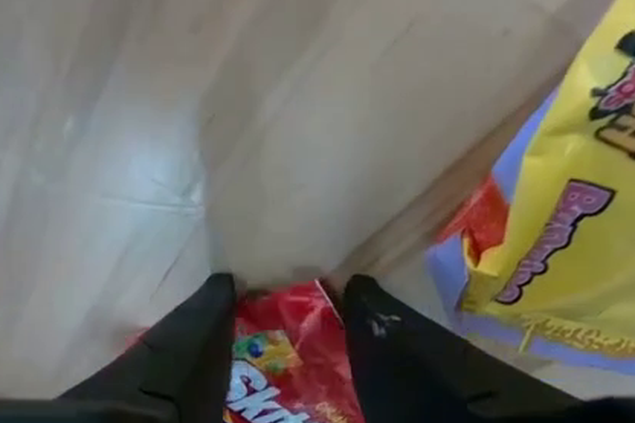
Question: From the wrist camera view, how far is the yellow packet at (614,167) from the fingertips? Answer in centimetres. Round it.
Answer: The yellow packet at (614,167) is located 7 centimetres from the end effector's fingertips.

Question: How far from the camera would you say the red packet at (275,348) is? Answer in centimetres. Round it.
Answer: The range from the camera to the red packet at (275,348) is 11 centimetres.

